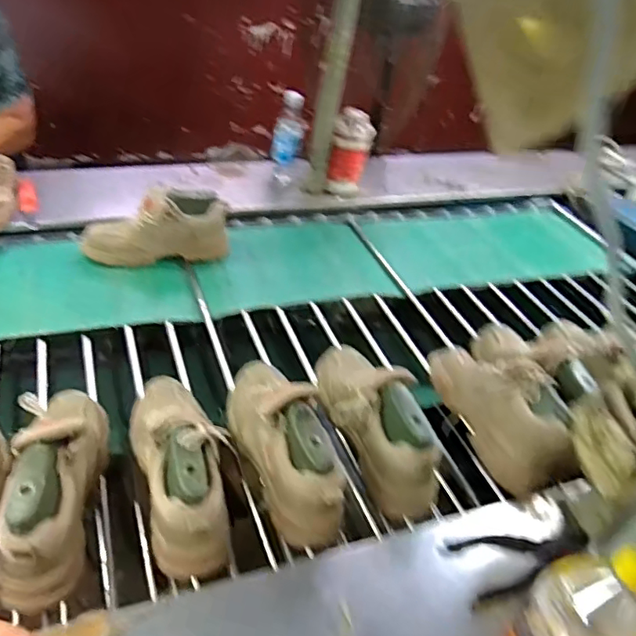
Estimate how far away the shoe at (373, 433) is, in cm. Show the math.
Edge pixels: (343, 346), (429, 514)
Actual size across the view ≈ 27.2 cm
Size in pixels = sqrt((429 - 343)^2 + (514 - 346)^2) = 189 px
Focal length ≈ 580 px
Depth = focal length * actual size / size in pixels = 580 * 27.2 / 189 = 83.5 cm
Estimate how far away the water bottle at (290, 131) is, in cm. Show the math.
Edge pixels: (301, 93), (278, 181)
Actual size across the view ≈ 23.3 cm
Size in pixels = sqrt((301 - 278)^2 + (181 - 93)^2) = 91 px
Depth = focal length * actual size / size in pixels = 580 * 23.3 / 91 = 148.5 cm
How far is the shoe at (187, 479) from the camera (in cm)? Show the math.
Edge pixels: (167, 375), (207, 577)
Actual size across the view ≈ 25.8 cm
Size in pixels = sqrt((207 - 167)^2 + (577 - 375)^2) = 206 px
Depth = focal length * actual size / size in pixels = 580 * 25.8 / 206 = 72.6 cm
